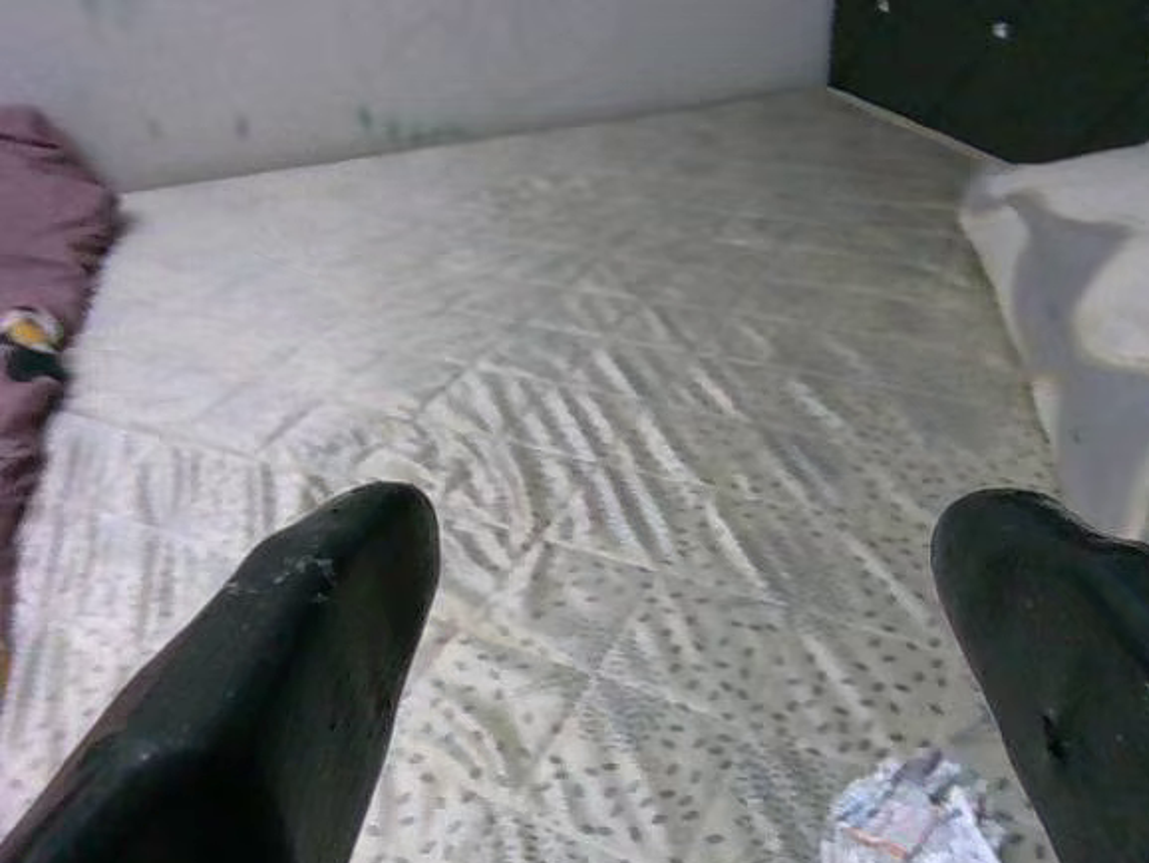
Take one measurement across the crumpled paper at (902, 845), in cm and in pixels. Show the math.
Real size ~ 9.6 cm
Edges: (821, 856), (1004, 832)
Size in the image = sqrt((1004 - 821)**2 + (856 - 832)**2) = 185 px
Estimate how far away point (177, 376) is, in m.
0.796
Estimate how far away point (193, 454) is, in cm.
69.6
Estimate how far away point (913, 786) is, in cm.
41.5
